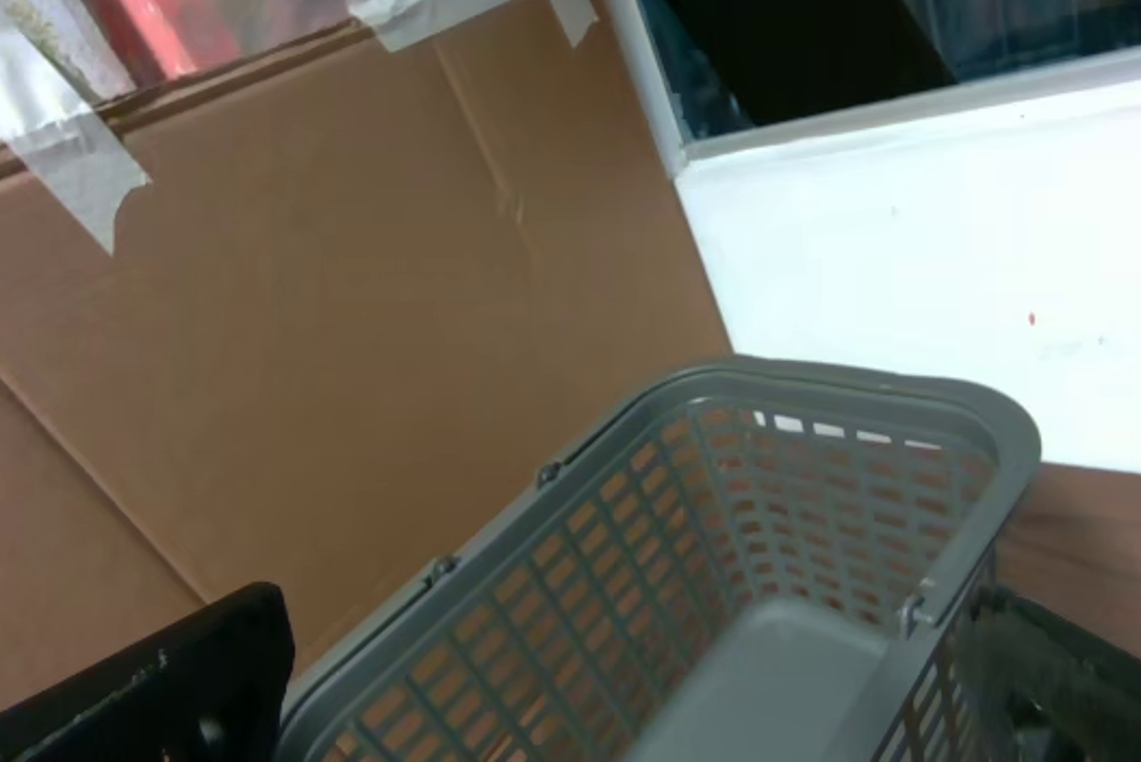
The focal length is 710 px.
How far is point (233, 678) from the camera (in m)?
0.082
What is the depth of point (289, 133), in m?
0.504
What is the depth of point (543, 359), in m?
0.679
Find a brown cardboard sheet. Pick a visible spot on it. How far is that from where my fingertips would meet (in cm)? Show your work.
Where the fingertips would meet: pixel (612, 622), depth ≈ 9.5 cm
Brown cardboard sheet: pixel (400, 285), depth ≈ 57.1 cm
Ahead = object depth - fingertip depth = 57.1 - 9.5 = 47.6 cm
Right of the fingertips ≈ -17.7 cm
Down from the fingertips ≈ -10.4 cm
Straight-line distance = sqrt(ahead^2 + right^2 + down^2) = sqrt(47.6^2 + (-17.7)^2 + (-10.4)^2) = 51.8 cm
